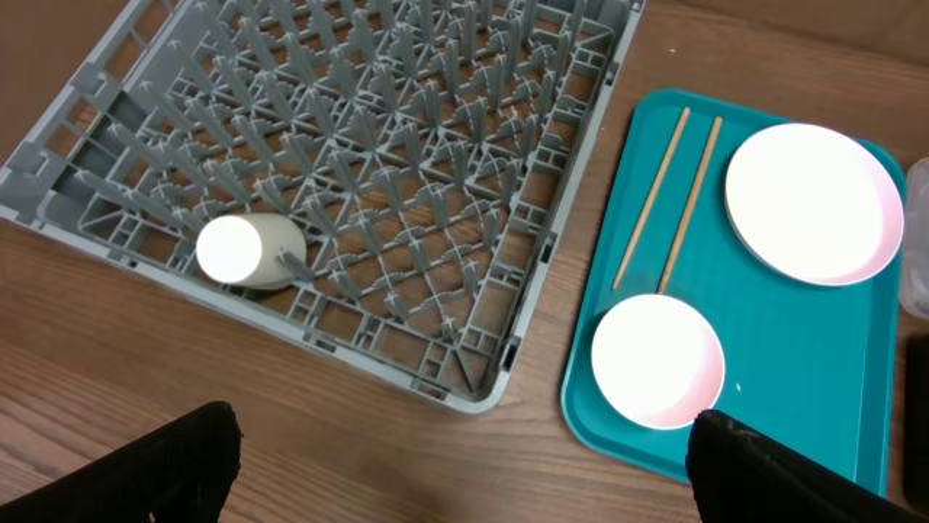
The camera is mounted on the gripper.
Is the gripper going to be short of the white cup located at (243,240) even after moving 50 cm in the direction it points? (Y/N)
N
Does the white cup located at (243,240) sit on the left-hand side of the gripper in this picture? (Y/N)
Y
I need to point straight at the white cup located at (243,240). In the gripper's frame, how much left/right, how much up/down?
18.6 cm to the left, then 8.3 cm down
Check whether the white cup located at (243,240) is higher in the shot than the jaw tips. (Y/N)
Y
